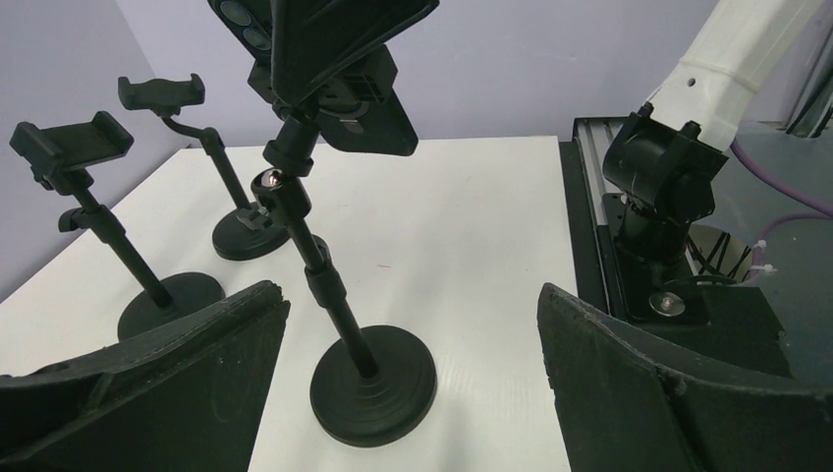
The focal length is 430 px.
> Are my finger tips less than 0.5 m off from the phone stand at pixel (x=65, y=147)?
yes
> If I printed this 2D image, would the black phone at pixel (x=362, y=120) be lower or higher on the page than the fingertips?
higher
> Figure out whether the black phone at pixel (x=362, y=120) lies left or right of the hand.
left
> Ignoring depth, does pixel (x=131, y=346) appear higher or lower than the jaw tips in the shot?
lower
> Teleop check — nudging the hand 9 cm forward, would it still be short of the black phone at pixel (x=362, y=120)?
yes
